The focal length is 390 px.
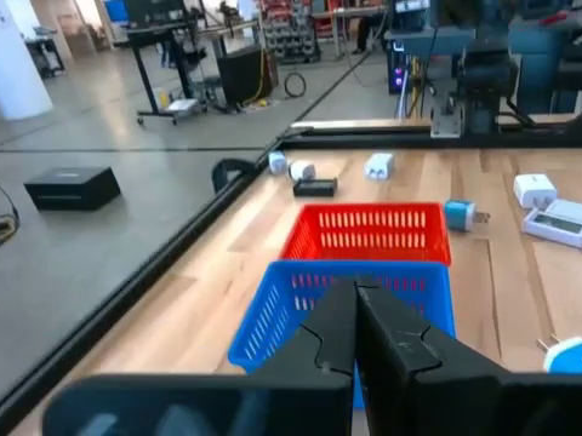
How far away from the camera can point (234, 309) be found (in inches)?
15.67

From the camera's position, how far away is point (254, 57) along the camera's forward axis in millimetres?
3791

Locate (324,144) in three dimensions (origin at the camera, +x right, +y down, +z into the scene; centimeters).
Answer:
(6.5, -14.0, 74.6)

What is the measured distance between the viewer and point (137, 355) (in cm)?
36.6

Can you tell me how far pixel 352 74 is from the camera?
4.53 metres

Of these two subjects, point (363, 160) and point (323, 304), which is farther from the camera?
point (363, 160)

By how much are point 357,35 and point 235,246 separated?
4.83 metres

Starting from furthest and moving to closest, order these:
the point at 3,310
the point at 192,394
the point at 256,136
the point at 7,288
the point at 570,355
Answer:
the point at 256,136
the point at 7,288
the point at 3,310
the point at 570,355
the point at 192,394

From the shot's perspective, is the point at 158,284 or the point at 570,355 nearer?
the point at 570,355

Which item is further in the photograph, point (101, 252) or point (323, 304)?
point (101, 252)

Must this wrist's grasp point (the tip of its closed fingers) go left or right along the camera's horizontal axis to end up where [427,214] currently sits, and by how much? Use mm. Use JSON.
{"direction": "right", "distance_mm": 127}

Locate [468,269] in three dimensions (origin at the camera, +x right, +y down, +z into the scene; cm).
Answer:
(18.2, 5.3, 39.0)

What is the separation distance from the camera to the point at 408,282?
12.84 inches

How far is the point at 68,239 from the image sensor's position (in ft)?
7.53

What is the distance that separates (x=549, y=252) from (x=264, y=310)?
0.989 feet

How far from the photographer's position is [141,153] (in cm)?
337.4

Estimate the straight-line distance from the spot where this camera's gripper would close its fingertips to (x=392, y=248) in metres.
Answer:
0.34

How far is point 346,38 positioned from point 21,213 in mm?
3908

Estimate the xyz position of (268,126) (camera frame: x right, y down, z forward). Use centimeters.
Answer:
(-19.0, -80.5, 348.3)

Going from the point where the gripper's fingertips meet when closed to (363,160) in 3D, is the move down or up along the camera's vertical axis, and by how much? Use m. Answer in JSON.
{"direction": "up", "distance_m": 0.120}

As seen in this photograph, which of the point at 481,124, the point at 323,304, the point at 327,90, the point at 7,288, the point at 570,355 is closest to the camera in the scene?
the point at 323,304

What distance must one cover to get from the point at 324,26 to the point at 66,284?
4.22 meters

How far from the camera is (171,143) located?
3473mm

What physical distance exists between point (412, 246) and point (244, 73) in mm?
3724

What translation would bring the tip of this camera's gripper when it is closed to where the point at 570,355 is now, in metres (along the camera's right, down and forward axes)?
(0.171, 0.073, 0.141)

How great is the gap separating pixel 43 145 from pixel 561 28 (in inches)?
171.92

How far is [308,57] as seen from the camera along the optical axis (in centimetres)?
467.0
